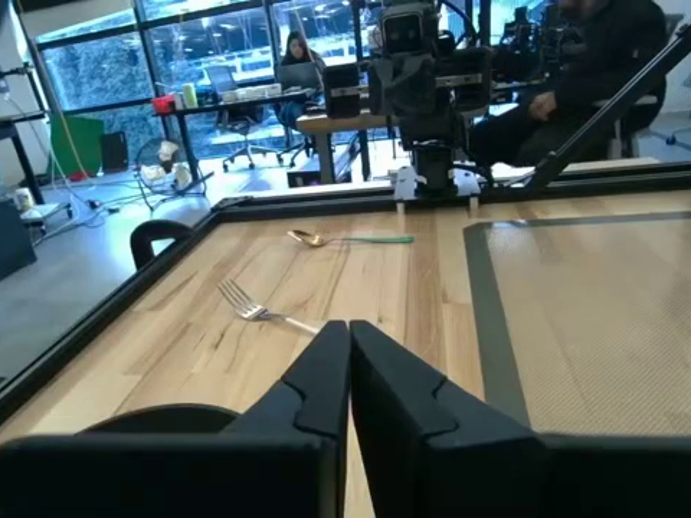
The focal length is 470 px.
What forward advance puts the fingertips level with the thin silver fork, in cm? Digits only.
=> 36.8
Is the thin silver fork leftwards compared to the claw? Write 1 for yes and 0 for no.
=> 1
